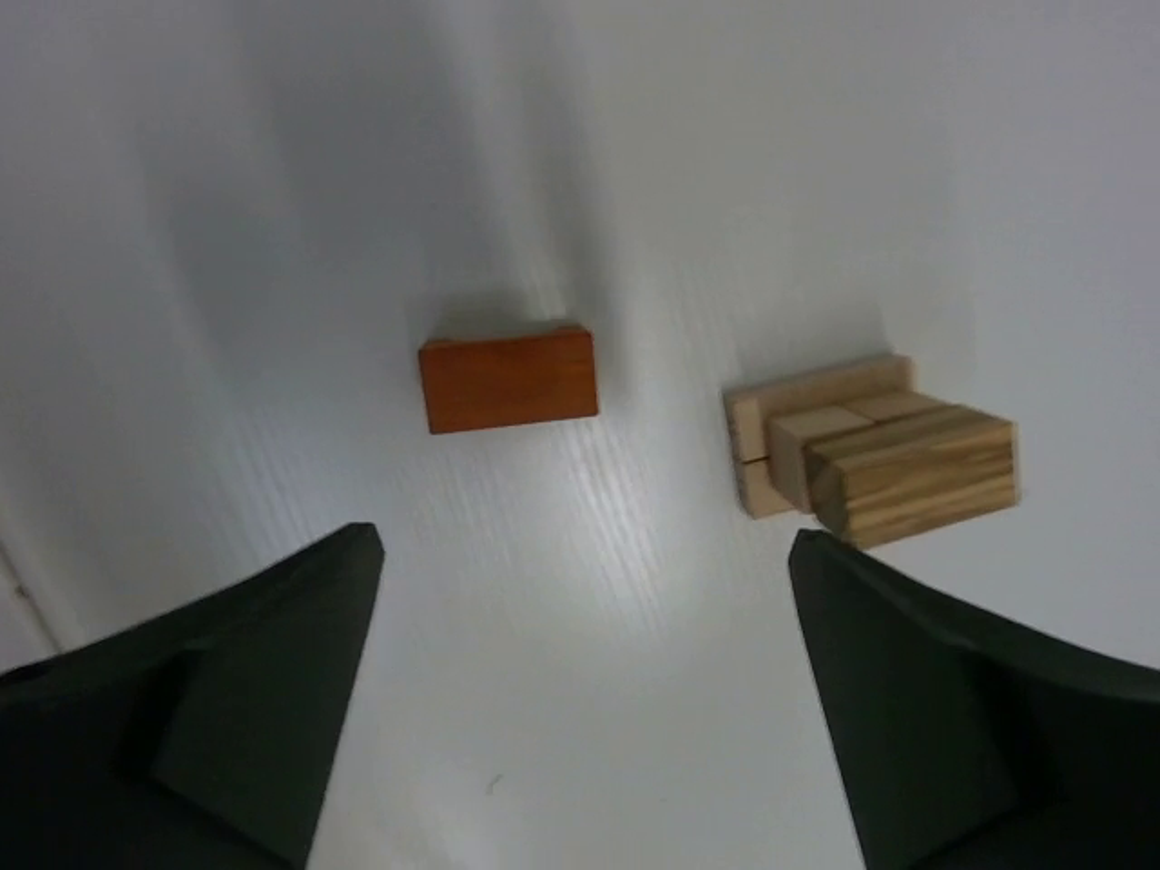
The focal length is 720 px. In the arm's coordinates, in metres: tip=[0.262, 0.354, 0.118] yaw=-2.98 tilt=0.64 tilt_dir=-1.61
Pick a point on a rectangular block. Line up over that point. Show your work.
Rectangular block: at (533, 379)
Going straight down, the gripper lands at: (533, 423)
Offset right in the image: about -0.002 m
Offset up in the image: about 0.022 m
Image right, in the arm's axes = (cos(yaw), sin(yaw)) = (cos(-2.98), sin(-2.98)) = (-0.987, -0.161)
Image up, in the arm's axes = (-sin(yaw), cos(yaw)) = (0.161, -0.987)
Move = offset right * image right + offset up * image up = -0.002 * (-0.987, -0.161) + 0.022 * (0.161, -0.987) = (0.006, -0.021) m
Goal = tip + move = (0.262, 0.354) + (0.006, -0.021) = (0.268, 0.333) m
Length of the move = sqrt(0.006^2 + (-0.021)^2) = 0.022 m
Lined up already (within 0.02 m)? 0.022 >= 0.02, so no
